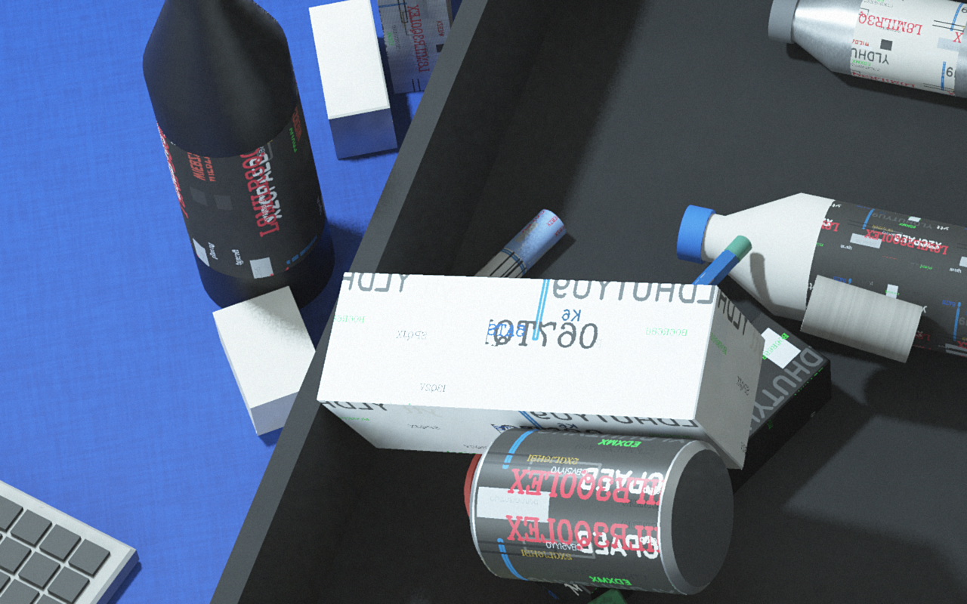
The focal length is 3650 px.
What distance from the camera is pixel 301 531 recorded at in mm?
1847

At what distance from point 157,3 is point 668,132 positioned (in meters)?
0.32

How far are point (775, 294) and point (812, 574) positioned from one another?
0.505 ft

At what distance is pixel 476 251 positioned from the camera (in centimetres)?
201.9

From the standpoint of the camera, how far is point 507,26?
201.7cm

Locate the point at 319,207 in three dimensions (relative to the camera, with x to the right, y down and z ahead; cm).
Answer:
(-8.9, -5.1, 197.6)

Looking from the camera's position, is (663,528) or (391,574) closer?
(663,528)

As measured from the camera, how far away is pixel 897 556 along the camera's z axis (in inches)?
74.21

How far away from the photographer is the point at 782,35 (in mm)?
2050

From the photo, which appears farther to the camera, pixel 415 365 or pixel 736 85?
pixel 736 85

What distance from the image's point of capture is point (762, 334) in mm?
1924

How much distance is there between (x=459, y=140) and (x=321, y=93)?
149 mm

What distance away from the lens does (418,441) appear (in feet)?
6.10

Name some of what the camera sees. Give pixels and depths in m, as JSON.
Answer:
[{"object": "battery", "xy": [525, 248], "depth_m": 1.996}, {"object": "can", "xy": [602, 510], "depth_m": 1.729}]

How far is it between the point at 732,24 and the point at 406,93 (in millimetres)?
191

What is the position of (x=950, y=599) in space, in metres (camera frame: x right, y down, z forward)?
(0.239, 0.152, 1.868)

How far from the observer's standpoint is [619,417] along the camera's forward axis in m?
1.75

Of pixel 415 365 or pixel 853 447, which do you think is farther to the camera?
pixel 853 447
